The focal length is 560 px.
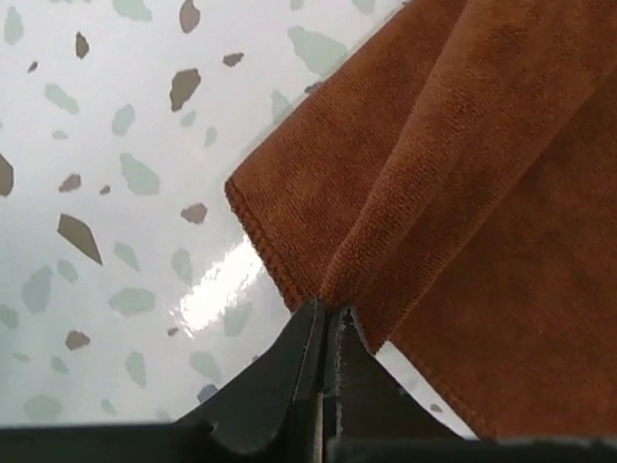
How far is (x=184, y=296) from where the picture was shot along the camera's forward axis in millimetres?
244

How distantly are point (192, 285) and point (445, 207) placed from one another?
12.6 cm

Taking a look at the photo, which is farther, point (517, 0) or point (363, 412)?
point (517, 0)

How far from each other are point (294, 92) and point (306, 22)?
0.028 meters

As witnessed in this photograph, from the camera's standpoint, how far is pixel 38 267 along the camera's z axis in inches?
10.00

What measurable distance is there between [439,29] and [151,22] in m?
0.119

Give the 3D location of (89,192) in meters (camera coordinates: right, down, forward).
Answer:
(-0.093, -0.017, 0.247)

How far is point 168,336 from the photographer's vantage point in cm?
24.7

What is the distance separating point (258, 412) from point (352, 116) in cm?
14.6

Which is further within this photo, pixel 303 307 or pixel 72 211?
pixel 72 211

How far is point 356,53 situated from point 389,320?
0.108m

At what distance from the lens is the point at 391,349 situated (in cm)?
22.9

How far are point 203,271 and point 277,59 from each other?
3.67 inches

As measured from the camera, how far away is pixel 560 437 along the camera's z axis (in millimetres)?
33

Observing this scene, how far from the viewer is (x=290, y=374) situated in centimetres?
9.5

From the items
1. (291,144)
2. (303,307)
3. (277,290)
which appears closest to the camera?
(303,307)

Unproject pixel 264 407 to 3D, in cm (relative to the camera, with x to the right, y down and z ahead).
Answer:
(-0.6, 2.5, 8.2)

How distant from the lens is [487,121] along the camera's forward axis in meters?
0.157

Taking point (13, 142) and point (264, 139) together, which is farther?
point (13, 142)

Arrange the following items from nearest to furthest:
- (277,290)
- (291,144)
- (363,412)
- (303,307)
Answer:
(363,412), (303,307), (291,144), (277,290)

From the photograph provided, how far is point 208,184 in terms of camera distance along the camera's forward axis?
23.7 centimetres

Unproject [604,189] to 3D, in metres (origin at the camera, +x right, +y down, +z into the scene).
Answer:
(0.110, -0.015, 0.199)

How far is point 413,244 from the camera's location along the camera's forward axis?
0.156m
